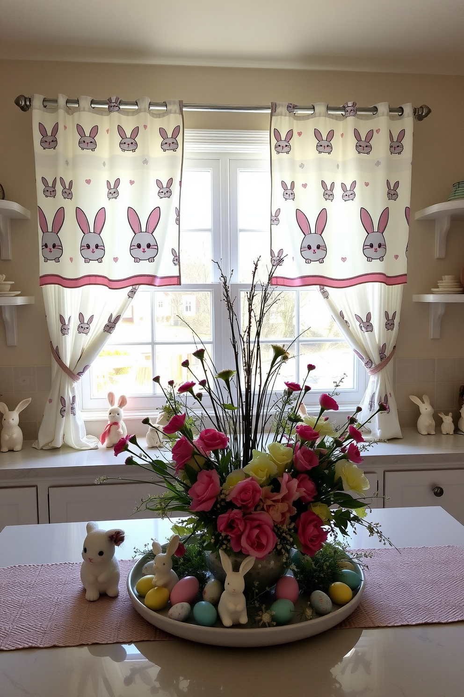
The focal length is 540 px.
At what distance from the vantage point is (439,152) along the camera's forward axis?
292 centimetres

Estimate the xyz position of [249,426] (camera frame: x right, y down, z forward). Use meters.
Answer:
(0.04, 0.16, 1.09)

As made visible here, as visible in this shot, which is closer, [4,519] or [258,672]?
[258,672]

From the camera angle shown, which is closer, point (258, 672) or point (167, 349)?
point (258, 672)

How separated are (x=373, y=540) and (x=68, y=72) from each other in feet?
8.45

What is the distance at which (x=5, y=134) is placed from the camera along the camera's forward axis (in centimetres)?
268

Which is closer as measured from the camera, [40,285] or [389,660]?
[389,660]

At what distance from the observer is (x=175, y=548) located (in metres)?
1.07

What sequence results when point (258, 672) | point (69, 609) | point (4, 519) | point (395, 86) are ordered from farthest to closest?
point (395, 86), point (4, 519), point (69, 609), point (258, 672)

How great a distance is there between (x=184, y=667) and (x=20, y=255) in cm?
229

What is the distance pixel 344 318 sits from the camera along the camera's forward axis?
2.80m

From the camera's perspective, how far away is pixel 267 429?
290 cm

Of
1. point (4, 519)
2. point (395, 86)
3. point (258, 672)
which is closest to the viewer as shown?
point (258, 672)

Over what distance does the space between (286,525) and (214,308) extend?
6.62ft

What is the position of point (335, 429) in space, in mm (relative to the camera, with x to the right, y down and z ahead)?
(216, 170, 1126)

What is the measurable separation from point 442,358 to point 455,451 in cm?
65

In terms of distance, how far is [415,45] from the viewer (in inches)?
103

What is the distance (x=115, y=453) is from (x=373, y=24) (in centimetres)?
236

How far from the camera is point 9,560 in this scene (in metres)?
1.34

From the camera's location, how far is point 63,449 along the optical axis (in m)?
2.64

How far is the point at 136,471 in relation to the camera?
2.42 metres

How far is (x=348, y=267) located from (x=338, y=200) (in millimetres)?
347

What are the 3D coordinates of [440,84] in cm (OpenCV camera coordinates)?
(112, -142, 289)
